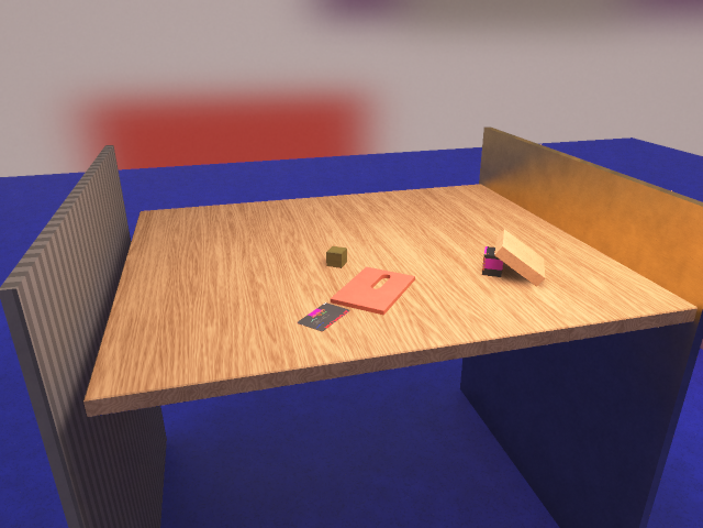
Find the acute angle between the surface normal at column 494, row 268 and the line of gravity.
90 degrees
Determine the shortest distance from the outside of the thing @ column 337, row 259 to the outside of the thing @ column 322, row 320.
15.2 centimeters
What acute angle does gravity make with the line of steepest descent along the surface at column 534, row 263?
57 degrees
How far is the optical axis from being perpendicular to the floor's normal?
24 degrees
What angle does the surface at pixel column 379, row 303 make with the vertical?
89 degrees
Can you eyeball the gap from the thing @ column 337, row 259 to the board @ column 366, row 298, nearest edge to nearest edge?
4.9 centimeters
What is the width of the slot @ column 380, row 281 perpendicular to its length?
1.9 centimeters
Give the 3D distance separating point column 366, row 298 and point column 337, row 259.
16.3 centimeters
